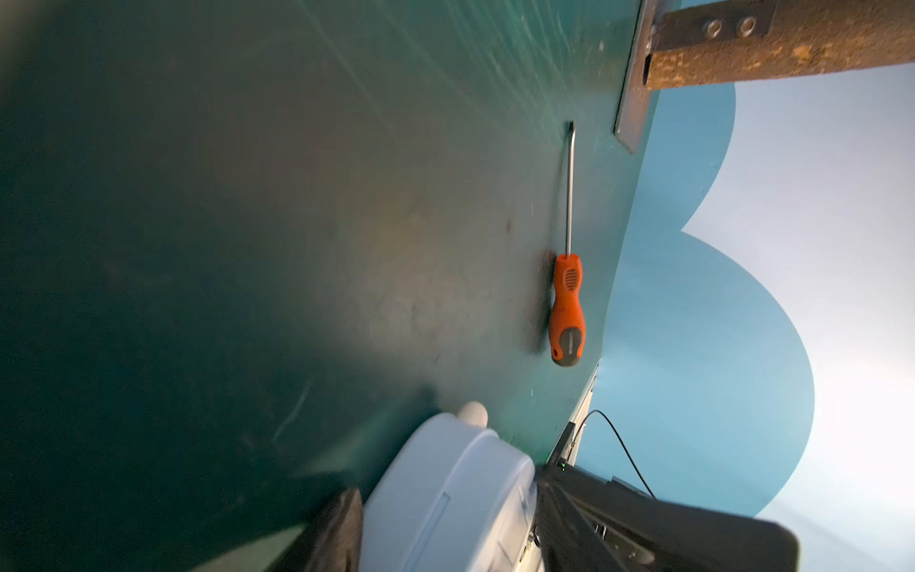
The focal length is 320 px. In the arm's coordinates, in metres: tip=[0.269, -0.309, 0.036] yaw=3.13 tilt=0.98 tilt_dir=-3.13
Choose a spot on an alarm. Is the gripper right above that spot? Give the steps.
Alarm: at (445, 505)
Spot straight below the gripper: (452, 489)
Gap right in the picture ~ -0.005 m
Gap up in the picture ~ 0.001 m
Picture right, in the arm's axes = (cos(yaw), sin(yaw)) = (cos(3.13), sin(3.13)) = (-1.000, 0.012)
Picture up, in the arm's axes = (-sin(yaw), cos(yaw)) = (-0.012, -1.000)
Move = gap right * picture right + gap up * picture up = -0.005 * (-1.000, 0.012) + 0.001 * (-0.012, -1.000) = (0.005, -0.001) m
Target = tip + move = (0.269, -0.309) + (0.005, -0.001) = (0.274, -0.310) m
Distance to move = sqrt(0.005**2 + (-0.001)**2) = 0.005 m
Lined up (within 0.02 m)? 0.005 < 0.02, so yes
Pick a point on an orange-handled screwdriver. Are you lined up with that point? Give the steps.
Orange-handled screwdriver: at (566, 307)
Spot straight below the gripper: (452, 489)
Gap right in the picture ~ 0.153 m
Gap up in the picture ~ -0.008 m, after correcting for the viewing angle (in raw pixels, the point is above the landing spot)
Picture right, in the arm's axes = (cos(yaw), sin(yaw)) = (cos(3.13), sin(3.13)) = (-1.000, 0.012)
Picture up, in the arm's axes = (-sin(yaw), cos(yaw)) = (-0.012, -1.000)
Move = gap right * picture right + gap up * picture up = 0.153 * (-1.000, 0.012) + (-0.008) * (-0.012, -1.000) = (-0.153, 0.010) m
Target = tip + move = (0.269, -0.309) + (-0.153, 0.010) = (0.116, -0.299) m
Distance to move = sqrt((-0.153)**2 + 0.010**2) = 0.153 m
Lined up (within 0.02 m)? 0.153 >= 0.02, so no
